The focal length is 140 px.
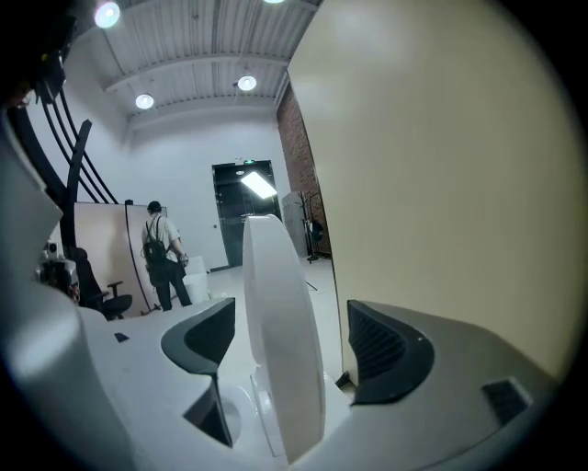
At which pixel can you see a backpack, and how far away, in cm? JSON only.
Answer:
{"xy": [163, 253], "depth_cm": 134.3}

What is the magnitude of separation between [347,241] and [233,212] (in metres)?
4.105

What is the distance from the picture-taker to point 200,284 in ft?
6.362

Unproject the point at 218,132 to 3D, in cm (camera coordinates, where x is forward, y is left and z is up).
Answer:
(364.4, 230.6, 324.1)

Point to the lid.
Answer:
(277, 314)

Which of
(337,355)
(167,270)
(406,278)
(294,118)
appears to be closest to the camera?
(406,278)

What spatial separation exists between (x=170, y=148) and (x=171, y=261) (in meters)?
4.155

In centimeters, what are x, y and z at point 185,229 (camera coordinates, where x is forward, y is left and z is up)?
(345.8, 299.9, 9.5)

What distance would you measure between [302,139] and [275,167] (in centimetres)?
146.5

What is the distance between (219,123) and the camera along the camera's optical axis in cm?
362.0

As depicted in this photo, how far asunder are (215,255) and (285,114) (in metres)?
4.877

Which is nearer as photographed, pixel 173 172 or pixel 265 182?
pixel 265 182

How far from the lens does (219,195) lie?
151.05 inches

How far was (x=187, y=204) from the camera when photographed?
11.377 ft

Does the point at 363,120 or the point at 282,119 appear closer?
the point at 363,120

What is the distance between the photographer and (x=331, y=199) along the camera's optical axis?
0.428 meters

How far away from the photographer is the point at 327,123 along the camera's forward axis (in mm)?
350

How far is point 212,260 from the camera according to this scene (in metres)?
3.746

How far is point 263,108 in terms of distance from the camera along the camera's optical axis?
13.369 feet
